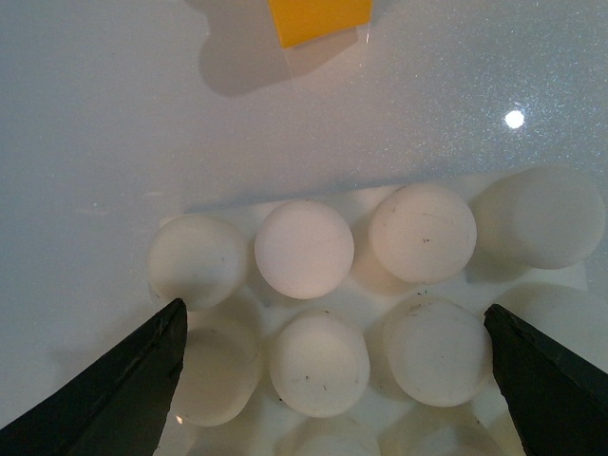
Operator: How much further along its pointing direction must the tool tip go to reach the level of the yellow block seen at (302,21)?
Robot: About 5.9 cm.
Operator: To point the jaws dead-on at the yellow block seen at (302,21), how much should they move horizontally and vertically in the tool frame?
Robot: 0.9 cm left; 6.8 cm up.
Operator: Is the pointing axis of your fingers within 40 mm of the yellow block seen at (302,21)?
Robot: No.
